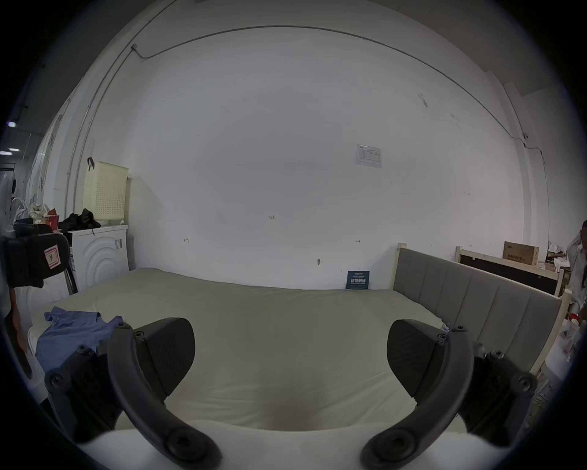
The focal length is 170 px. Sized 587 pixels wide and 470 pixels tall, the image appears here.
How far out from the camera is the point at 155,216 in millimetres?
1114

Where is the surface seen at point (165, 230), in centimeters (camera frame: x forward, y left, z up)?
(112.7, 100.4, 3.6)

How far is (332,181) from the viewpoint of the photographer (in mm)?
1136

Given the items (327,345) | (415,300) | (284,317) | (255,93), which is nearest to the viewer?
(327,345)

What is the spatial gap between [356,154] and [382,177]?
257 millimetres

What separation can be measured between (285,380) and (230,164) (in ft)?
4.038

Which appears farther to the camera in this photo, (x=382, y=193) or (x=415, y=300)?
(x=382, y=193)

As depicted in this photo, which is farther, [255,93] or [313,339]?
[255,93]

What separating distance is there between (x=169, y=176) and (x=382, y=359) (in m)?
1.683

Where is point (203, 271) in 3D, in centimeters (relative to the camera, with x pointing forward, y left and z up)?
(116.0, 67.1, -26.8)

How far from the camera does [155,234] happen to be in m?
1.126

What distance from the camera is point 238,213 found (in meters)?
1.134

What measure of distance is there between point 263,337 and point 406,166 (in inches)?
59.13

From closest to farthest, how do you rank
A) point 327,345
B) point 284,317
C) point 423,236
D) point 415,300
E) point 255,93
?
1. point 327,345
2. point 284,317
3. point 415,300
4. point 255,93
5. point 423,236

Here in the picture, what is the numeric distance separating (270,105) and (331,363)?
154.6 cm

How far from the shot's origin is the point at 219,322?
648mm

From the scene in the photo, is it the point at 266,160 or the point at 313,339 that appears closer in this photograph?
the point at 313,339

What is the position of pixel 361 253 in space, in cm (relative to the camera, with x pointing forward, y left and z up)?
(118.7, -49.0, -13.3)

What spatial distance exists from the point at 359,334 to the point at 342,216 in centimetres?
77.1

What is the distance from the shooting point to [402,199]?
1.161m

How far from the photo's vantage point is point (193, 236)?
1.139 m

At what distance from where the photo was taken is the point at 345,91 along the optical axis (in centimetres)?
106.2

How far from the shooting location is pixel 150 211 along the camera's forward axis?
110.7cm
